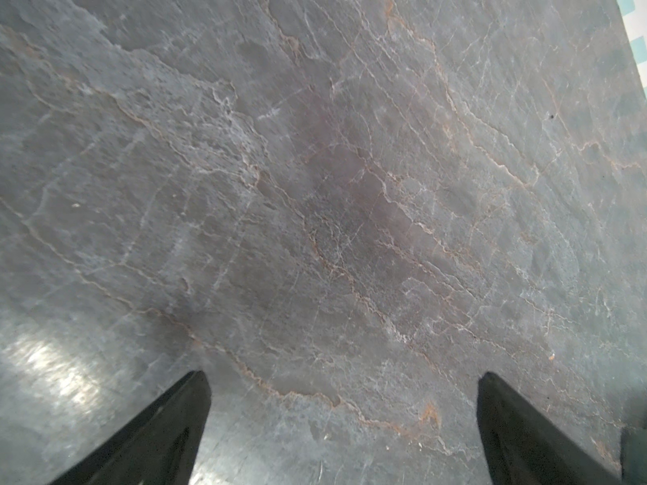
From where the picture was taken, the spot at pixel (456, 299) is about 18.1 cm away.
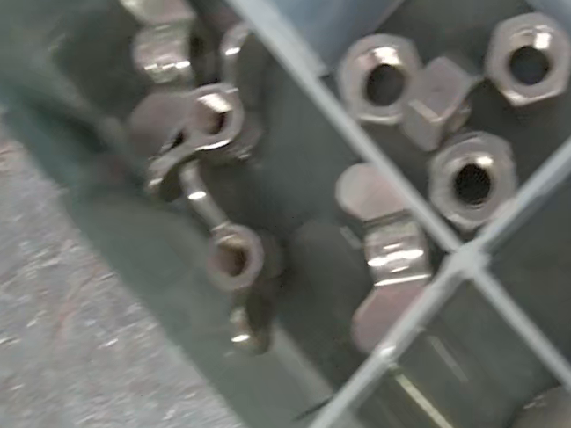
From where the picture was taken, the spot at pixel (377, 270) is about 16.8 cm away.
